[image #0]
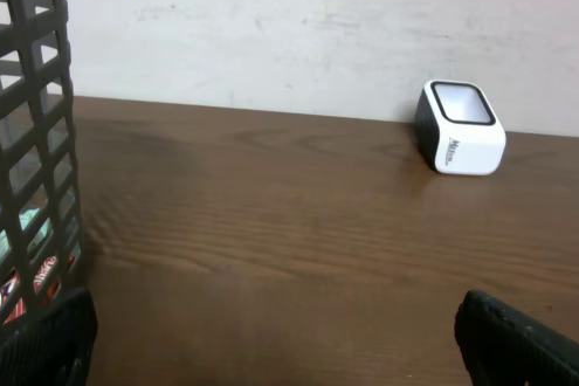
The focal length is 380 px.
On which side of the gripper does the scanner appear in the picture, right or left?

right

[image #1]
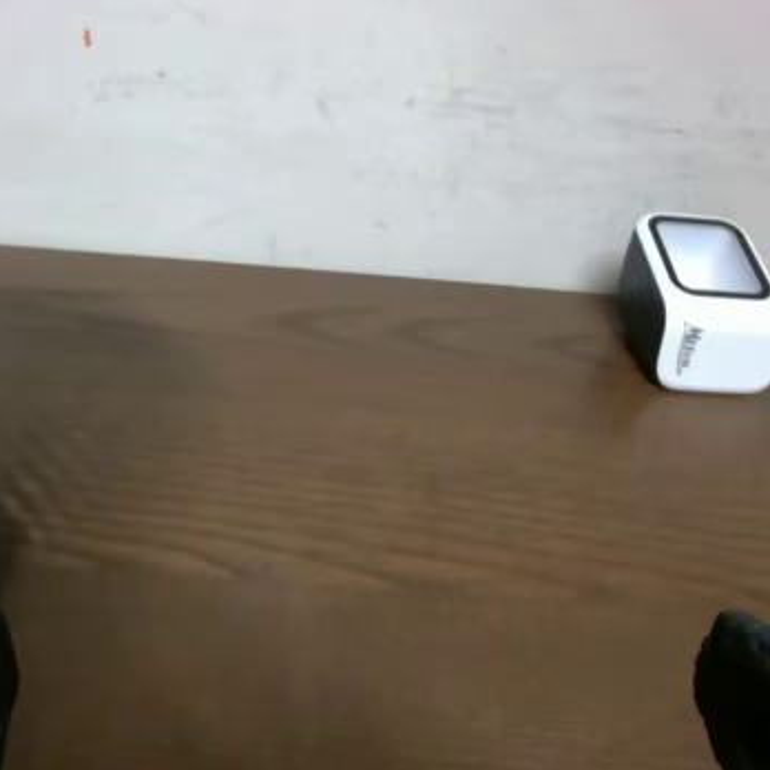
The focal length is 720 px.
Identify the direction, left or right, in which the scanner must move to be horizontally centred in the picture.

left

